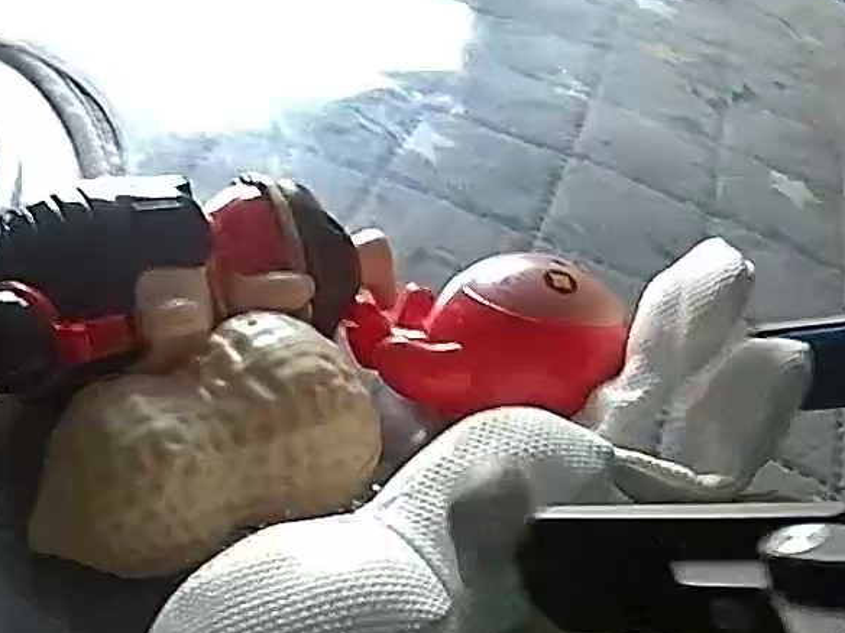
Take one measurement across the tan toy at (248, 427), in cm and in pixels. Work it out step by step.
Real size ≈ 7.0 cm
Endpoints: (34, 507), (366, 384)
Size in pixels = √((366 − 34)² + (507 − 384)²) = 354 px
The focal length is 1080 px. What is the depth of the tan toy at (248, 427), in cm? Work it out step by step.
Distance from the camera = focal length × real size ÷ size in pixels = 1080 × 7.0 ÷ 354 = 21.4 cm
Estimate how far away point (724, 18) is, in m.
0.47
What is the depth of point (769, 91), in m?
0.42
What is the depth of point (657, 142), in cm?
37.2
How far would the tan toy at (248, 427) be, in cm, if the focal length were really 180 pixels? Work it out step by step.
Distance from the camera = focal length × real size ÷ size in pixels = 180 × 7.0 ÷ 354 = 3.6 cm
